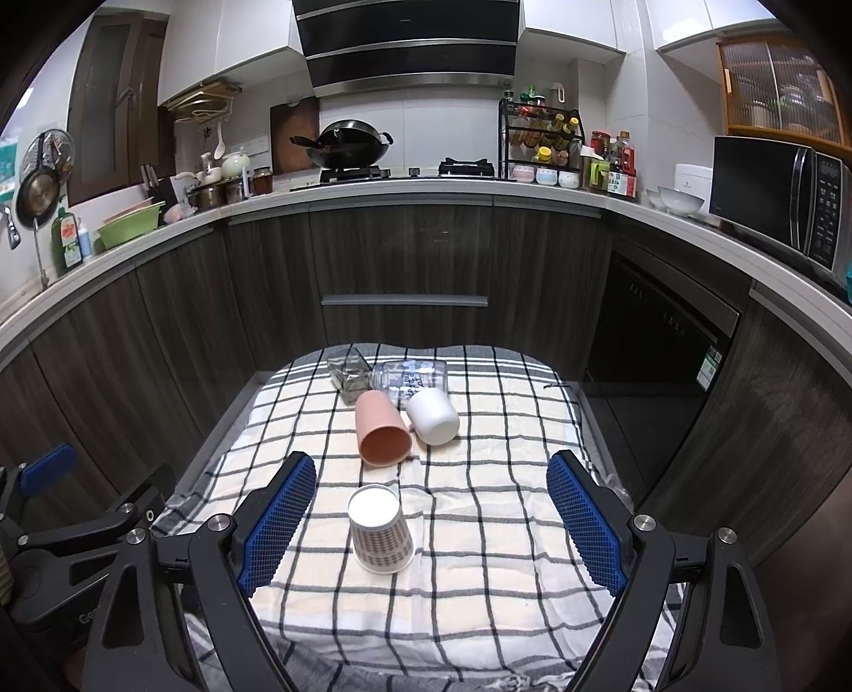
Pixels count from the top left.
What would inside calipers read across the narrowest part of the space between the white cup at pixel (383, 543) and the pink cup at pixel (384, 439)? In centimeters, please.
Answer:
10.6
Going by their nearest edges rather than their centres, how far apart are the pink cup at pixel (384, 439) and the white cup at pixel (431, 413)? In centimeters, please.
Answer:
1.6
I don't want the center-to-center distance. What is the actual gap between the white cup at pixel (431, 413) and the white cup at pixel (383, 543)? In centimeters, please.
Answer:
14.8
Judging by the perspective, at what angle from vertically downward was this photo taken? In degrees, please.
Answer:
60
